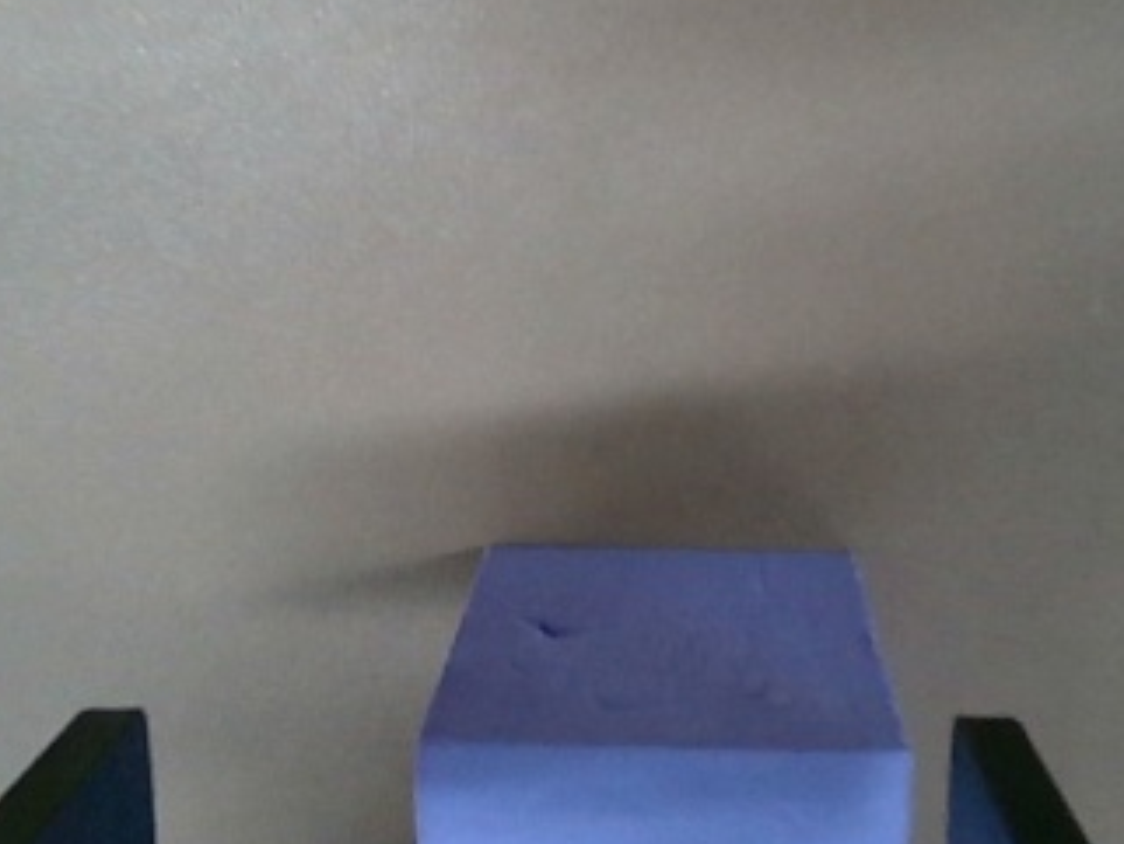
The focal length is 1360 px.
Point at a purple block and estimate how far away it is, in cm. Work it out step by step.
Position in the image: (667, 765)
Edge pixels: (421, 826), (905, 826)
Size in pixels = 905 - 421 = 484 px
Real size ≈ 5.8 cm
Depth = focal length × real size / size in pixels = 1360 × 5.8 / 484 = 16.3 cm
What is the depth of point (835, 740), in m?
0.161
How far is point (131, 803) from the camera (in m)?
0.146
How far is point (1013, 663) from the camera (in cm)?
22.1
